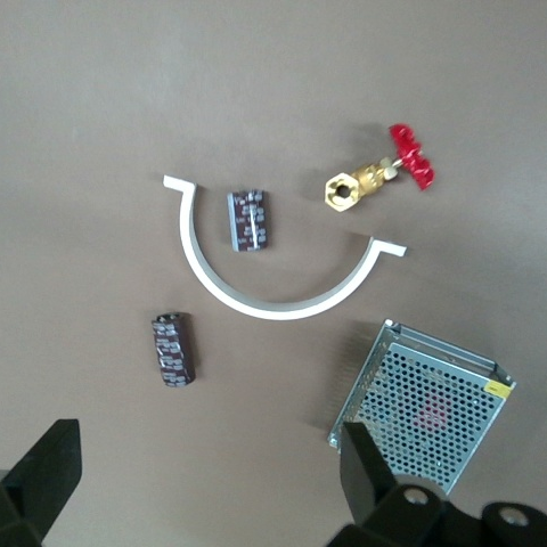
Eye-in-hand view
If I want the fingers aimed exactly at the red-handled brass valve near <344, 188>, how do I shift them without going forward? A rough figure will do. Tell me briefly. Answer: 9 centimetres right and 12 centimetres up.
If I wanted my jaws lined up with the dark brown cylindrical electrolytic capacitor near <172, 339>, how far would I slide sideways? A rough figure will do. Answer in a sentence. Answer: It's 5 centimetres left.
Would moving the gripper 11 centimetres in its pointing direction leave it still before the dark brown cylindrical electrolytic capacitor near <172, 339>? Answer: Yes
